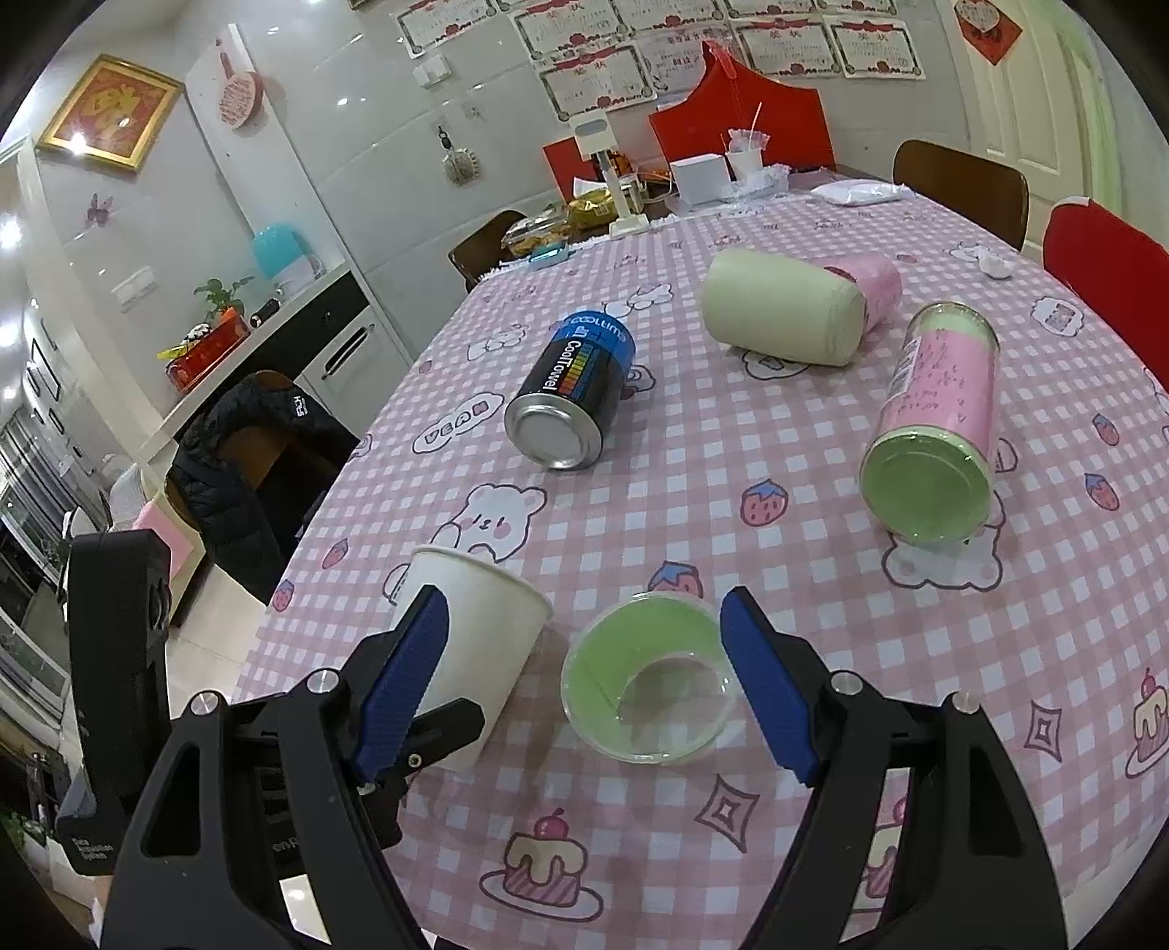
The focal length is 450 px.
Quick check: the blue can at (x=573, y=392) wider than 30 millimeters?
Yep
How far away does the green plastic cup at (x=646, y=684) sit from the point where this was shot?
18.2 centimeters
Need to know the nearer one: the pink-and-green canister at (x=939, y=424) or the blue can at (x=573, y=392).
The pink-and-green canister
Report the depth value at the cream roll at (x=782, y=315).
26.3 centimeters
